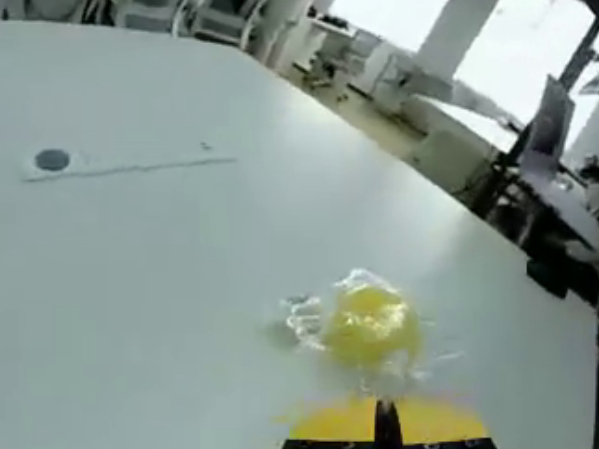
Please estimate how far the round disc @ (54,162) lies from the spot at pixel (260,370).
Around 0.300m.
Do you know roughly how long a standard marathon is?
A standard marathon is about 42.2 kilometres long.
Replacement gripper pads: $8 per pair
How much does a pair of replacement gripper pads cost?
$8 per pair
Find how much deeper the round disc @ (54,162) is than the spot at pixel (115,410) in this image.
Around 0.155m.
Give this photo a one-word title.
Tabletop
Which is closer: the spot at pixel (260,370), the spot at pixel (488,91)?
The spot at pixel (260,370).
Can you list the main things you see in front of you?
White table, plastic-wrapped yellow item, chairs, windows
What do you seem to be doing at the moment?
Probably reaching for a wrapped item
